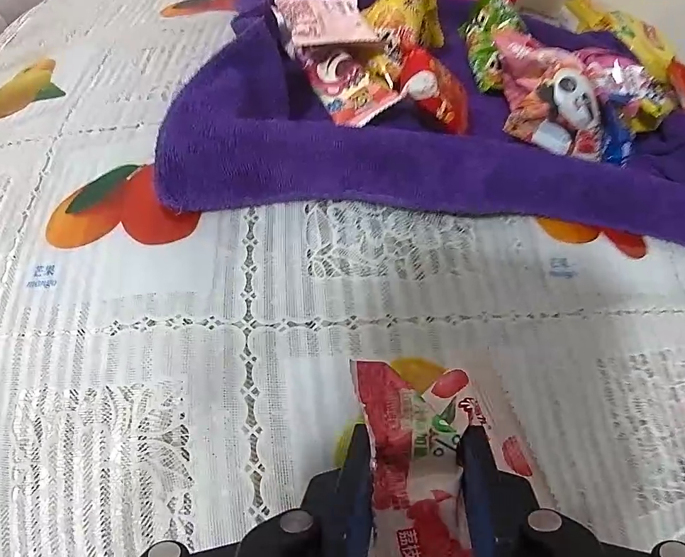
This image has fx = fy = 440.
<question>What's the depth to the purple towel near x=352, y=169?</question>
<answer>It's 18.1 cm away.</answer>
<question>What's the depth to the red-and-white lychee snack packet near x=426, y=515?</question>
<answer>It's 10.2 cm away.</answer>
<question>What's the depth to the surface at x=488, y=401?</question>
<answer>It's 13.7 cm away.</answer>
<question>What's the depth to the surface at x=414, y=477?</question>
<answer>It's 10.5 cm away.</answer>
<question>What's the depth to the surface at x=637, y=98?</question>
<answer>It's 22.8 cm away.</answer>
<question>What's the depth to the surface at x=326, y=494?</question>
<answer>It's 8.2 cm away.</answer>
